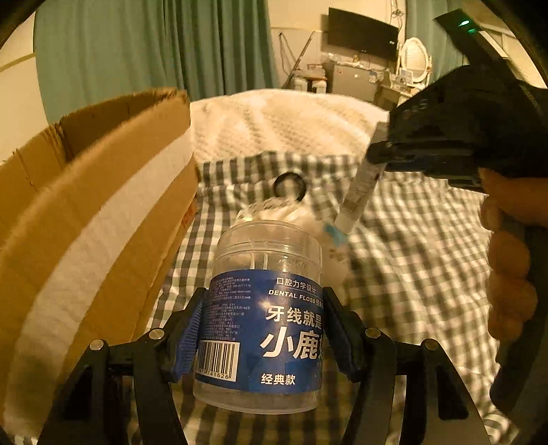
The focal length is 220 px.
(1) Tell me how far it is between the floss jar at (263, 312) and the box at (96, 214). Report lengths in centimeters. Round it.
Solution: 10 cm or so.
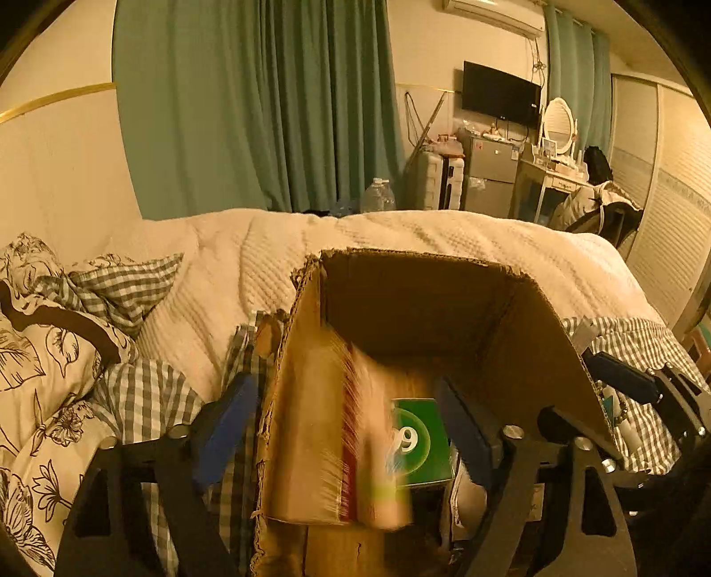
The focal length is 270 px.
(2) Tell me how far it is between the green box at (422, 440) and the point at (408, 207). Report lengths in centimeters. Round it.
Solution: 217 cm or so.
